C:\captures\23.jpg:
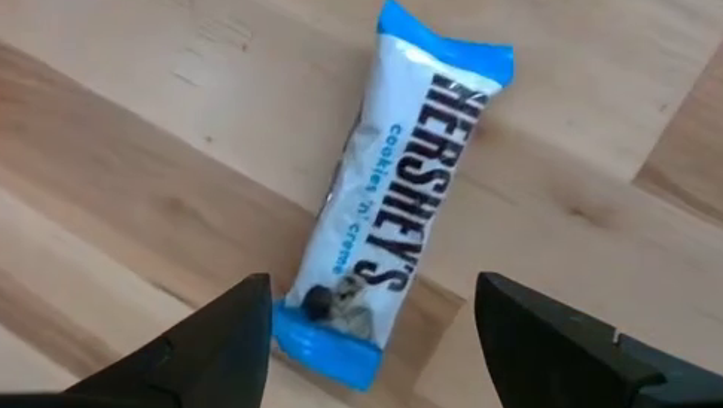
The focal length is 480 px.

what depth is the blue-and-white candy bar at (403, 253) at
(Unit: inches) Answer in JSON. {"estimate_in": 4.6}
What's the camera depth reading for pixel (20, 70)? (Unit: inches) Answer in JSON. {"estimate_in": 5.7}
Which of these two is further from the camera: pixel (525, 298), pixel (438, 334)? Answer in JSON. {"estimate": "pixel (438, 334)"}
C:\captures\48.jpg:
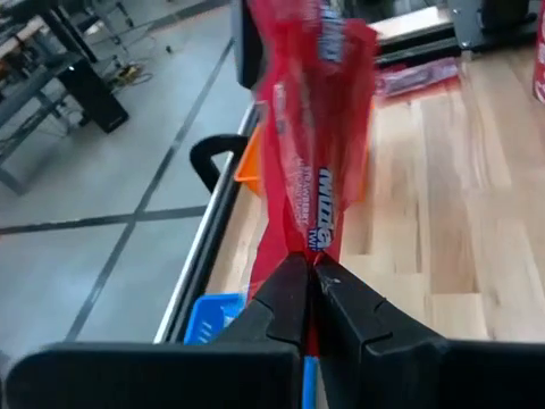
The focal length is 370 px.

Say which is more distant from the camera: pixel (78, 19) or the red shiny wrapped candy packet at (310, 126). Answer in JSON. {"estimate": "pixel (78, 19)"}
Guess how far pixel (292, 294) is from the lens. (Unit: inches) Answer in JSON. {"estimate_in": 3.0}
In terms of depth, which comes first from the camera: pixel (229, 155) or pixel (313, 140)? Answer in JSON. {"estimate": "pixel (313, 140)"}
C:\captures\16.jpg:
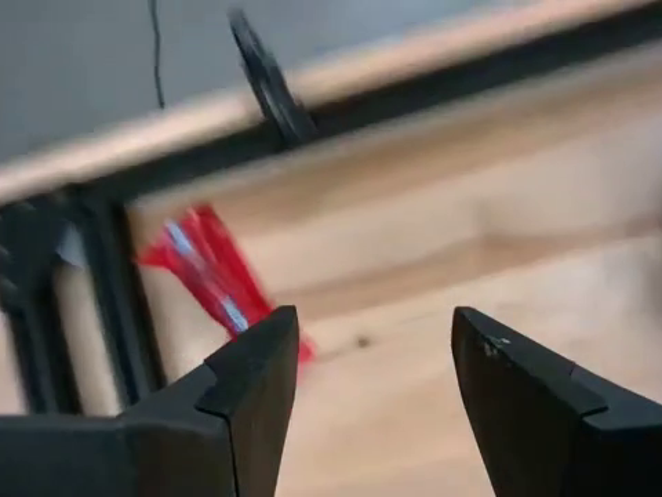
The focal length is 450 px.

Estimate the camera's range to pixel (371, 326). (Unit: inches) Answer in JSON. {"estimate_in": 9.7}
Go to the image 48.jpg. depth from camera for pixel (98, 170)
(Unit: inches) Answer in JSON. {"estimate_in": 108.5}
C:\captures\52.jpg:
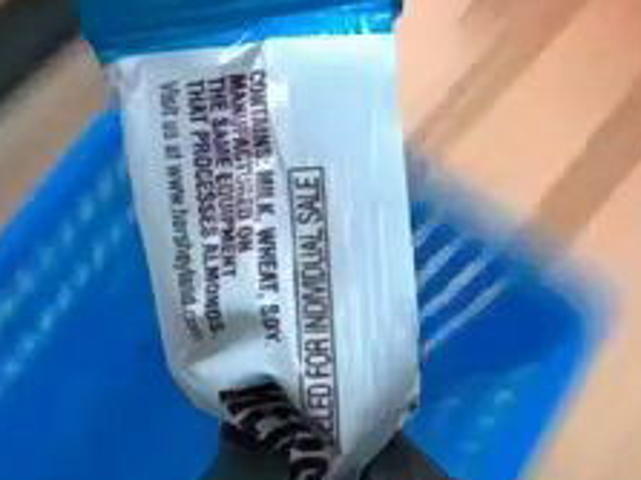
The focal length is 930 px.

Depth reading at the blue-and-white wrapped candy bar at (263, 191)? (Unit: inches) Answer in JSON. {"estimate_in": 3.6}
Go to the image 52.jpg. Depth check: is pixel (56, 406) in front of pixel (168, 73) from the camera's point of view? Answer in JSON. {"estimate": false}
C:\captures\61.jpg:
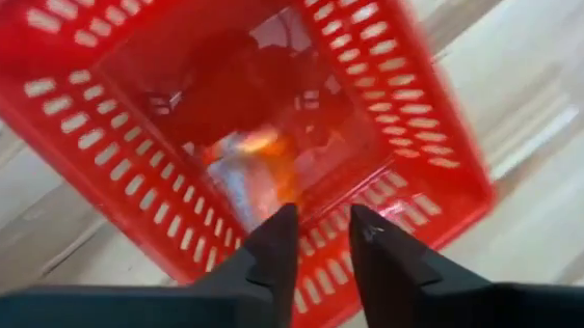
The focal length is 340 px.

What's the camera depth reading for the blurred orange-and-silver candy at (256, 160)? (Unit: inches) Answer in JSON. {"estimate_in": 6.3}
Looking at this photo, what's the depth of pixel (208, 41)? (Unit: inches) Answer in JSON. {"estimate_in": 5.7}
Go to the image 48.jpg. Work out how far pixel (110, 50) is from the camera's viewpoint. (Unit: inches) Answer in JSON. {"estimate_in": 180.7}
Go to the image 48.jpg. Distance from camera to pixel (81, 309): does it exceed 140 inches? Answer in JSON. {"estimate": false}
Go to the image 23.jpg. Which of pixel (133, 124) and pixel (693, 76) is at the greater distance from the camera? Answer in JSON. {"estimate": "pixel (133, 124)"}
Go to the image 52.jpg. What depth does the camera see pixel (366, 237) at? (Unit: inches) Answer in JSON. {"estimate_in": 3.7}
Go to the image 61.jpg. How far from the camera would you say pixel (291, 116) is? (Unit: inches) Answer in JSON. {"estimate_in": 6.4}
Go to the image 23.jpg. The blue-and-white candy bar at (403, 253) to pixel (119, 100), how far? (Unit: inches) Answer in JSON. {"estimate_in": 3.7}
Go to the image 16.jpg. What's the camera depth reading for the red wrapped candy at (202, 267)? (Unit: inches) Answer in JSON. {"estimate_in": 9.6}
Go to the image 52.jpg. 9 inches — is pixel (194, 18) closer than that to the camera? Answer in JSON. {"estimate": true}
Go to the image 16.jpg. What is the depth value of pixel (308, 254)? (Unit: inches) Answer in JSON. {"estimate_in": 9.9}
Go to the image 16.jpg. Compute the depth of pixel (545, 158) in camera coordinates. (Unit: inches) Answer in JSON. {"estimate_in": 9.4}
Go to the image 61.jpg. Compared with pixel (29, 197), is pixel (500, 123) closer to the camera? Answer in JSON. {"estimate": false}
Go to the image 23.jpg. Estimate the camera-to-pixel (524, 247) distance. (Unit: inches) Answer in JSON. {"estimate_in": 4.8}
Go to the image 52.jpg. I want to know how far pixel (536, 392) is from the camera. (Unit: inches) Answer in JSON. {"estimate_in": 8.0}
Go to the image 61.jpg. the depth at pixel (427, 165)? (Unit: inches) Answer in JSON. {"estimate_in": 5.9}
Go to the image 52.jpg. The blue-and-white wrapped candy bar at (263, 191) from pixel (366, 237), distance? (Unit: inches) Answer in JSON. {"estimate_in": 0.5}
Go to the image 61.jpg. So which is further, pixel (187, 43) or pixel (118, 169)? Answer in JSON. {"estimate": "pixel (187, 43)"}
